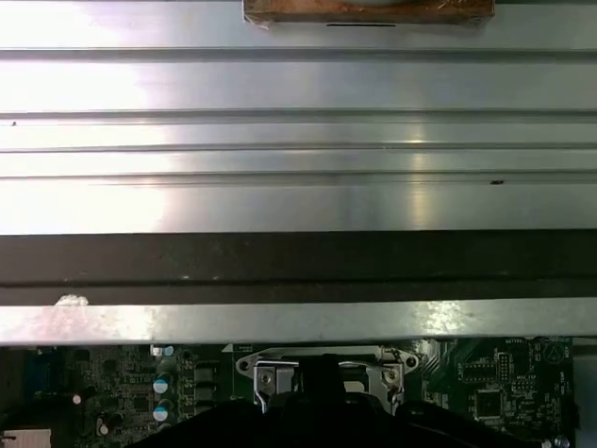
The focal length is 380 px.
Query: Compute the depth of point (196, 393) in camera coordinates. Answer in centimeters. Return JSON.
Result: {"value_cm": 20.3}
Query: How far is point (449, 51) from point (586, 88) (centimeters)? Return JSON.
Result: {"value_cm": 9.5}
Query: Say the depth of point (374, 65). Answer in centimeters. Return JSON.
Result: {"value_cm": 24.1}
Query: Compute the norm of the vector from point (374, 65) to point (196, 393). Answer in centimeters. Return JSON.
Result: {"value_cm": 22.5}
